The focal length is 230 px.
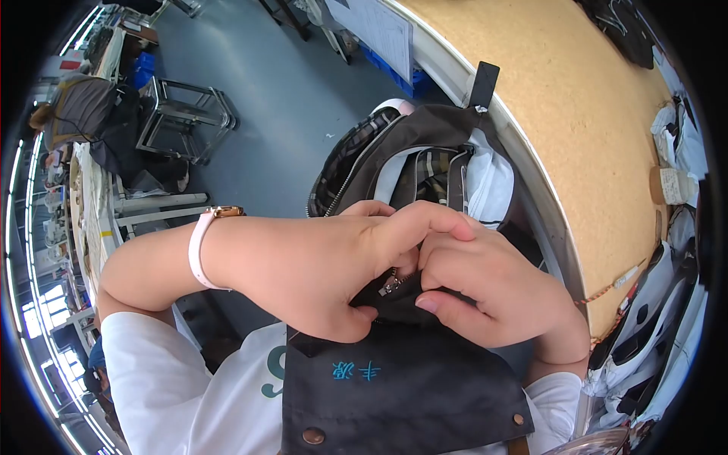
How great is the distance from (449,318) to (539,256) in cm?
40.4

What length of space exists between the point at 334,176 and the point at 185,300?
1.86 metres

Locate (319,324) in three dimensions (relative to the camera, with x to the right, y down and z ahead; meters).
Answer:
(-0.019, 0.047, 0.112)

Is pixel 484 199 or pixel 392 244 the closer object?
pixel 392 244

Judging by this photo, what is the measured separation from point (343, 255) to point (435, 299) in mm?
69

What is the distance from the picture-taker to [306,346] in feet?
0.55

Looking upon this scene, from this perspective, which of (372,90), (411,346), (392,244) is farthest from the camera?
(372,90)

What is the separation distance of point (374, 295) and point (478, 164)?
0.20m

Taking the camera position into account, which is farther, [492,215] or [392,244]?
[492,215]

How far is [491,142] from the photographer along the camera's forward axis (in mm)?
227

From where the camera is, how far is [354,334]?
0.416ft

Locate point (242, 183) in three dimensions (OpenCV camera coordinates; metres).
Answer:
(-0.623, -0.269, 1.133)

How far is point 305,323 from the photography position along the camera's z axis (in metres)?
0.11

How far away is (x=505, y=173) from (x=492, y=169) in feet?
0.08

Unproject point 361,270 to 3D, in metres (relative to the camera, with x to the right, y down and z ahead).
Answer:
(0.002, 0.018, 0.115)

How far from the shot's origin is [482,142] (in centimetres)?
24.8

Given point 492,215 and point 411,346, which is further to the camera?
point 492,215

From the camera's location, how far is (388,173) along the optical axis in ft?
0.77

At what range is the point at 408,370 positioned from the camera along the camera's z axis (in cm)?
16.9

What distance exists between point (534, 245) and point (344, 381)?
0.45 m

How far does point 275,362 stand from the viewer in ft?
0.54

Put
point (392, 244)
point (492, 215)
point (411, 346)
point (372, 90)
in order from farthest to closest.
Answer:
1. point (372, 90)
2. point (492, 215)
3. point (411, 346)
4. point (392, 244)

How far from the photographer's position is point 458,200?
20.4 cm
